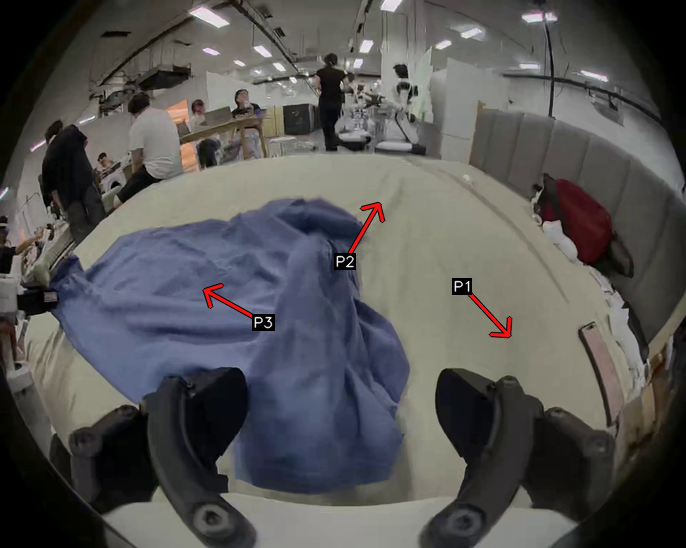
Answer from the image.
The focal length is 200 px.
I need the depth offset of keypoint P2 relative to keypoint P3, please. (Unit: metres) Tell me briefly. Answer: Keypoint P2 sits deeper in the scene than keypoint P3, by 0.164 m.
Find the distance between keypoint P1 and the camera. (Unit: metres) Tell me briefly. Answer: From the viewpoint of this photo, keypoint P1 is 0.159 m away.
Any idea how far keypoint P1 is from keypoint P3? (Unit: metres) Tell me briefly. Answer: The real-world distance between keypoint P1 and keypoint P3 is approximately 0.336 m.
